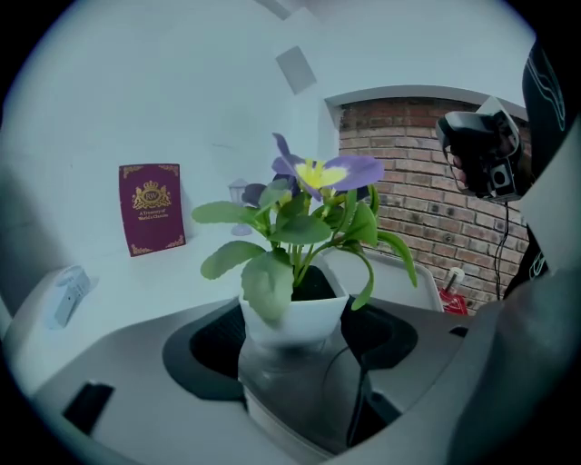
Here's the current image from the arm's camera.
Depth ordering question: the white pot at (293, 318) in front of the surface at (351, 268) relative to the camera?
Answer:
Yep
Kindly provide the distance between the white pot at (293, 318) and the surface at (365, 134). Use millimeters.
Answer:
826mm
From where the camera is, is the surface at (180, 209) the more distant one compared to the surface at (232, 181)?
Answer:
Nope
